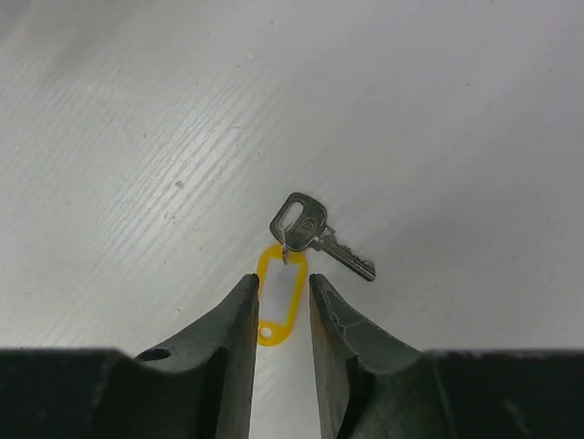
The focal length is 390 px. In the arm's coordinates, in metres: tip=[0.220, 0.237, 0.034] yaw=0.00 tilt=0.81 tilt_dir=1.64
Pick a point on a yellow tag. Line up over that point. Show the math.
Yellow tag: pixel (272, 332)
Going straight down, the gripper lands at: (289, 269)
Error right in the image ≈ -0.007 m
Error up in the image ≈ -0.029 m
Image right, in the arm's axes = (cos(yaw), sin(yaw)) = (cos(0.00), sin(0.00)) = (1.000, 0.000)
Image up, in the arm's axes = (-sin(yaw), cos(yaw)) = (0.000, 1.000)
Move = error right · image right + error up · image up = -0.007 · (1.000, 0.000) + (-0.029) · (0.000, 1.000) = (-0.007, -0.029) m
New position = tip + move = (0.220, 0.237) + (-0.007, -0.029) = (0.213, 0.208) m
Length of the move = √((-0.007)² + (-0.029)²) = 0.030 m
Already lined up (within 0.02 m)? 0.030 ≥ 0.02, so no
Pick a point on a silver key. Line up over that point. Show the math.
Silver key: pixel (310, 231)
Going straight down, the gripper lands at: (289, 269)
Error right in the image ≈ 0.010 m
Error up in the image ≈ 0.018 m
Image right, in the arm's axes = (cos(yaw), sin(yaw)) = (cos(0.00), sin(0.00)) = (1.000, 0.000)
Image up, in the arm's axes = (-sin(yaw), cos(yaw)) = (0.000, 1.000)
Move = error right · image right + error up · image up = 0.010 · (1.000, 0.000) + 0.018 · (0.000, 1.000) = (0.010, 0.018) m
New position = tip + move = (0.220, 0.237) + (0.010, 0.018) = (0.230, 0.255) m
Length of the move = √(0.010² + 0.018²) = 0.021 m
Already lined up (within 0.02 m)? 0.021 ≥ 0.02, so no
